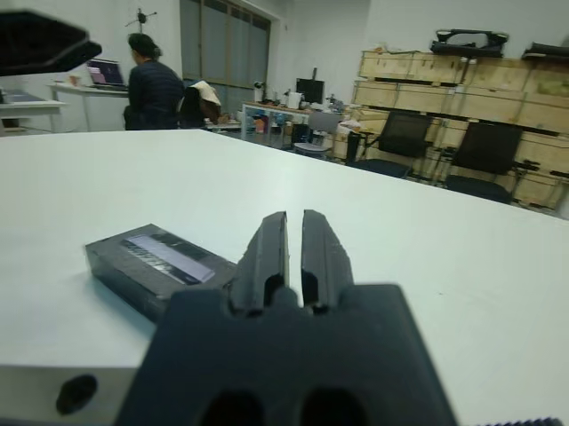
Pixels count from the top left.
As for point (x=267, y=24) and the person at pixel (x=153, y=82), the farther away is point (x=267, y=24).
The camera is separated from point (x=330, y=14) by 4.2 metres.
The camera depth at point (x=336, y=79) is 4.3 metres.
The camera is separated from point (x=10, y=218) by 0.3 metres.
